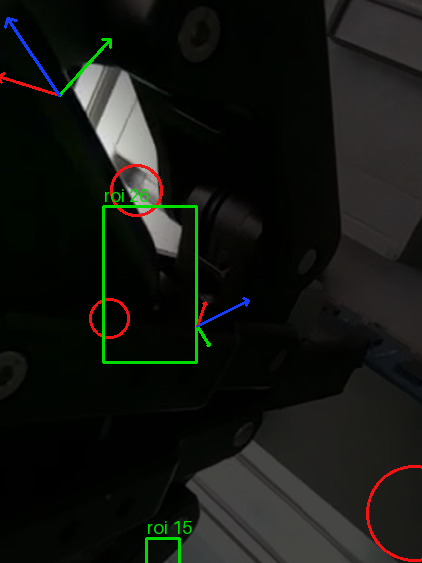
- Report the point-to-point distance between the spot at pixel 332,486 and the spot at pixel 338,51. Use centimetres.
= 13.1
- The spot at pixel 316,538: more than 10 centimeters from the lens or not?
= Yes.
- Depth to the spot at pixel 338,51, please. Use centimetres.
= 20.0
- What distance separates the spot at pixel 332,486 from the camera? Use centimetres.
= 19.2
